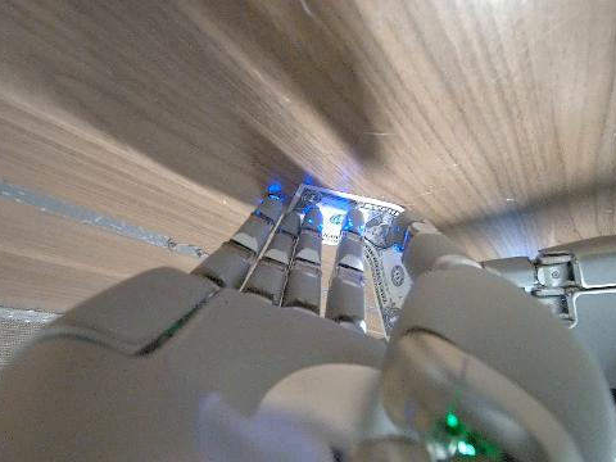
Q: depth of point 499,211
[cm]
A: It's about 21.0 cm away.
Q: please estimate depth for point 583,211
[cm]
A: The camera is 21.5 cm from point 583,211.
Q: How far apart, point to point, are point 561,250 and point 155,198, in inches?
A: I get 10.5 in.
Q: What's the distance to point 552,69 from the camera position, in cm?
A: Close to 11.8 cm.
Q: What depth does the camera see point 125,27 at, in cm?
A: Roughly 10.5 cm.
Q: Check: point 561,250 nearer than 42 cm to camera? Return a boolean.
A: true
